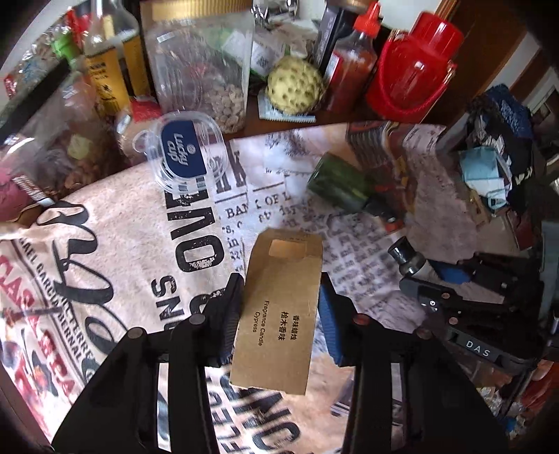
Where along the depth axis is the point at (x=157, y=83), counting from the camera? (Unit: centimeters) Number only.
14.0

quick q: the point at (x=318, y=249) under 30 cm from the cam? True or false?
True.

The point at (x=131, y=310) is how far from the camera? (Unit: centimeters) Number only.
13.4

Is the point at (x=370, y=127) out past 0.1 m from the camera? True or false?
True.

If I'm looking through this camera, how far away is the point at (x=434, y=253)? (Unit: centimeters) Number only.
20.2

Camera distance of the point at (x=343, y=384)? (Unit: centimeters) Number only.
13.8

